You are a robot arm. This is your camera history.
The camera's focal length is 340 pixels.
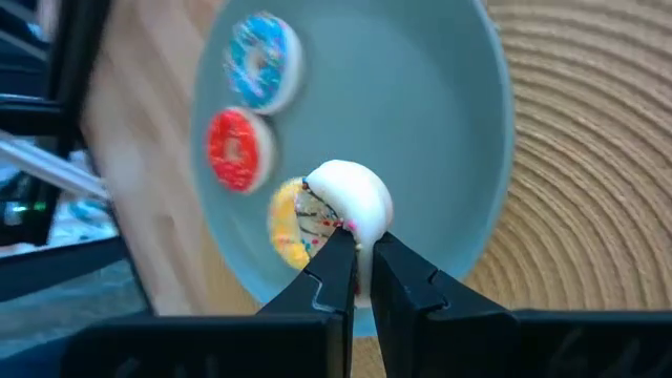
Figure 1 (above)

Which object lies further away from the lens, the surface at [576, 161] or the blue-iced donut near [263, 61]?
The blue-iced donut near [263, 61], I'd say.
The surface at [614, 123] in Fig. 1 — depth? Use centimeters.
Depth: 10.6 centimetres.
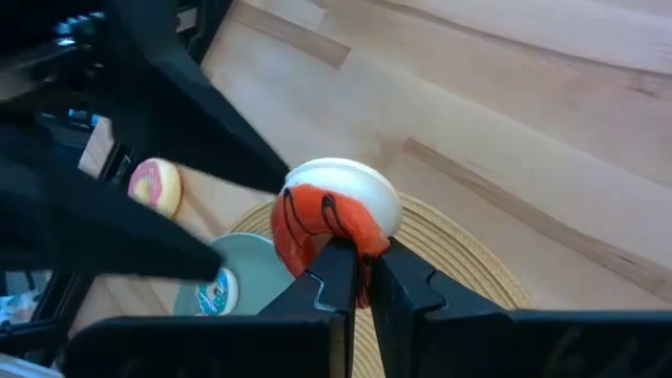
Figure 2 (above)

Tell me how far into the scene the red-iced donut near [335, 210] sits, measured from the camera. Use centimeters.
It's 9.2 centimetres away.
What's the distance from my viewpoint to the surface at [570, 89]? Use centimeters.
It's about 21.8 centimetres away.
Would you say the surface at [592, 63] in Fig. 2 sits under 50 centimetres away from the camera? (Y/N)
Y
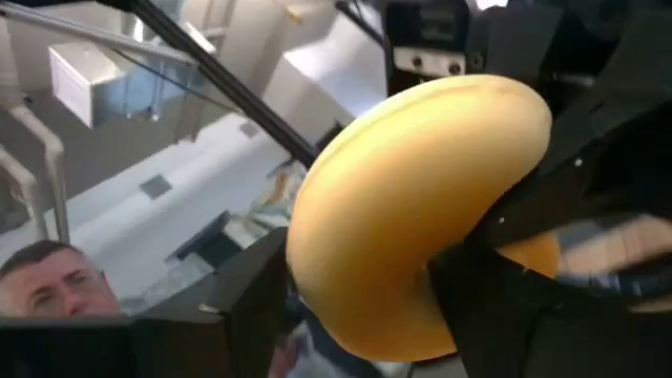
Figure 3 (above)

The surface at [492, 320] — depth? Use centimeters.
The surface at [492, 320] sits about 7.3 centimetres away.
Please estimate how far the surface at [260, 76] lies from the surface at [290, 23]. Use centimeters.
About 75.2 centimetres, straight-line.
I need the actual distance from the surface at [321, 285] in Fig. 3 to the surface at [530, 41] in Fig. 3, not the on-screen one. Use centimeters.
Roughly 9.3 centimetres in a straight line.
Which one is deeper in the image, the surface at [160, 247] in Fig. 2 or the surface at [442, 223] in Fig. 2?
The surface at [442, 223] in Fig. 2 is the more distant one.
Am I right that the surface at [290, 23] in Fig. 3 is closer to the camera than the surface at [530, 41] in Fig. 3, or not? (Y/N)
N
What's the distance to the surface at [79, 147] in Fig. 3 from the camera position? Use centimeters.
The depth is 297.1 centimetres.
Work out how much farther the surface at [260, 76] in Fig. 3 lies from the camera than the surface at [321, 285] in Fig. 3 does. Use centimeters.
About 437.4 centimetres further away.
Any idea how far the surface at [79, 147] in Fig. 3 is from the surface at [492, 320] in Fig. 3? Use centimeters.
They're about 370.5 centimetres apart.
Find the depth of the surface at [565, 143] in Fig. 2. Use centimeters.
21.5 centimetres.
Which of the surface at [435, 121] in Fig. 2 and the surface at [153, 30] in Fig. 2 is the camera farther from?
The farther one is the surface at [435, 121] in Fig. 2.
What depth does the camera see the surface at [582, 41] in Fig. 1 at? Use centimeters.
Estimated at 10.8 centimetres.
